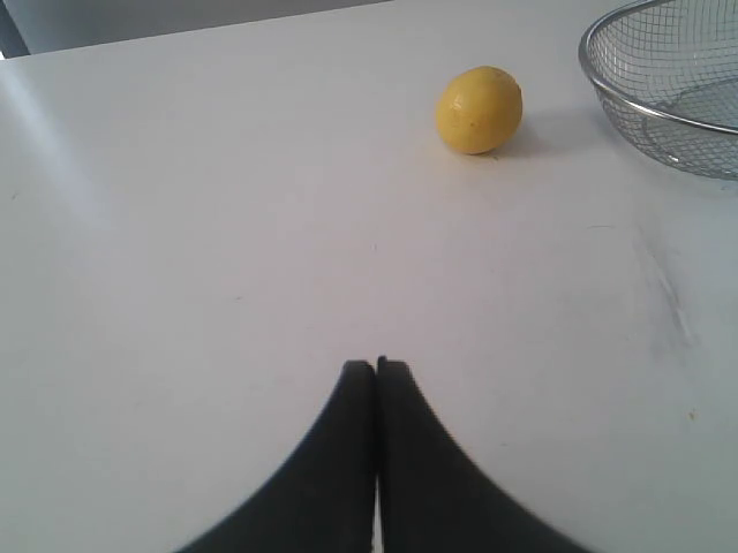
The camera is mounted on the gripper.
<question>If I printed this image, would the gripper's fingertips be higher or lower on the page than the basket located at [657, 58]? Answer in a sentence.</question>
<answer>The gripper's fingertips are lower in the image.</answer>
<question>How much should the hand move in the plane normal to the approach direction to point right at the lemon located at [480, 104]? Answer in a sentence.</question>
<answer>Aligning the claw with the lemon located at [480, 104] in the gripper's frame takes 7.2 cm right and 3.1 cm up.</answer>
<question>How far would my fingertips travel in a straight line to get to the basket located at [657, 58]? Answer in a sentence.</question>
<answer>The distance from the fingertips to the basket located at [657, 58] is 42.8 cm.</answer>
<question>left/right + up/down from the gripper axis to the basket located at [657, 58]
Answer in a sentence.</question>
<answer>To center the basket located at [657, 58] on the tool axis, the gripper moves 22.1 cm right and 5.6 cm up.</answer>
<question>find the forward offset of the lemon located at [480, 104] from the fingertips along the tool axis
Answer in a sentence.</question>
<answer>The forward offset of the lemon located at [480, 104] from the gripper's fingertips along the tool axis is 28.1 cm.</answer>
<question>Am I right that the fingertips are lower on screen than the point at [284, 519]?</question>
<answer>No.</answer>
